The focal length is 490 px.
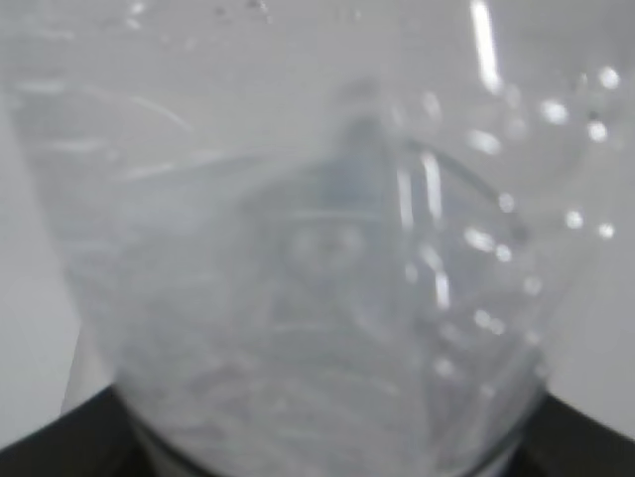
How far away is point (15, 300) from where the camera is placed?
0.409 m

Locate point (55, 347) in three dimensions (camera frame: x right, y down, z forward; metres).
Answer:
(-0.244, 0.117, 0.452)

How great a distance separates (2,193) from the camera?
0.404 metres

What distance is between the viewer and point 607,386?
0.276m

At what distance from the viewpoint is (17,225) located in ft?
1.370

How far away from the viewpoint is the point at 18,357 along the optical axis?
0.405 m

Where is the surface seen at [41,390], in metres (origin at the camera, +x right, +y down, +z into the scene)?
(-0.243, 0.148, 0.429)

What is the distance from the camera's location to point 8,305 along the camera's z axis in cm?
39.9

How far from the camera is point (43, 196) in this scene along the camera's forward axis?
433mm

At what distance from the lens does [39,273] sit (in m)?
0.440

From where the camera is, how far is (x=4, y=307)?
0.395 metres

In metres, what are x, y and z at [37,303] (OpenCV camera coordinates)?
(-0.250, 0.074, 0.435)
